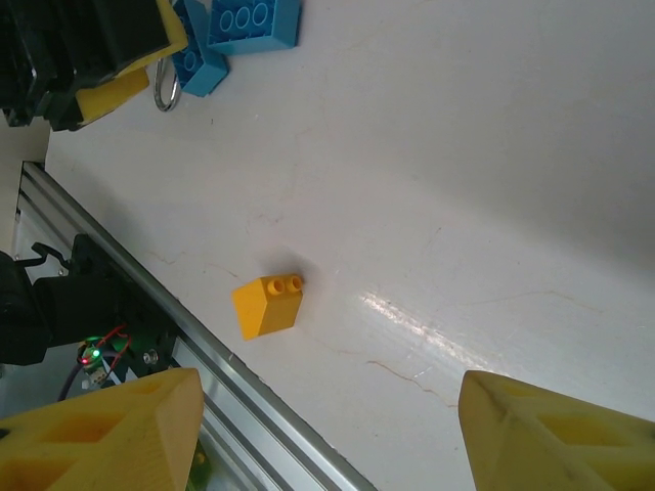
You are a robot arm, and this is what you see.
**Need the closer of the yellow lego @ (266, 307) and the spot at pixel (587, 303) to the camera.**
spot at pixel (587, 303)

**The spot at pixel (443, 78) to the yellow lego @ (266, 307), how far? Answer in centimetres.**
15.4

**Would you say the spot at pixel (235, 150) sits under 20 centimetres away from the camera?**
Nope.

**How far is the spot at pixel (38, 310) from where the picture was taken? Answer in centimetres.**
31.8

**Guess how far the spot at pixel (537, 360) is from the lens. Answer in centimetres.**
17.4

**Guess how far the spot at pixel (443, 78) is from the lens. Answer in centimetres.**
19.7

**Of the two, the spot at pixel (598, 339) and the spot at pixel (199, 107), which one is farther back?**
spot at pixel (199, 107)

